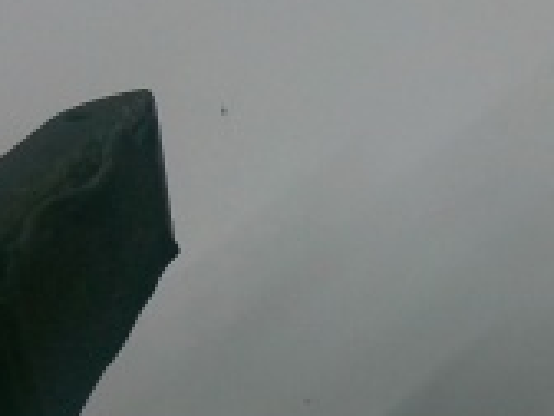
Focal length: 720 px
Which is closest to the camera between the point at 133,34 and the point at 436,113?
the point at 436,113

Need depth of the point at 258,14 from the camera. Answer in millimeters.
199 mm

The point at 403,404 is how far from the camera (millimeters)?
129 mm

Give an estimate of the distance between the point at 436,113 and the point at 539,14. Answer in millimeters.
40 mm

